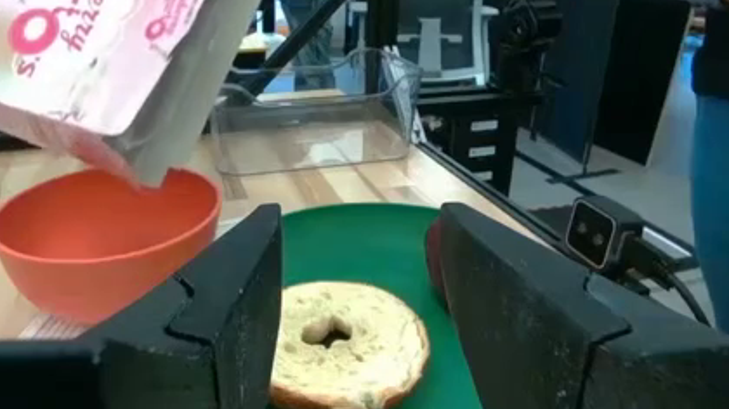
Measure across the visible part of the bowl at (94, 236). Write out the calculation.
Real size ≈ 14.8 cm
Opposite edges: (13, 281), (211, 181)
Size in the image = √((211 - 13)² + (281 - 181)²) = 222 px
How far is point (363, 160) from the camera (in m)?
0.663
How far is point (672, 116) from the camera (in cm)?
312.5
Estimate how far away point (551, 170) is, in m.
2.995
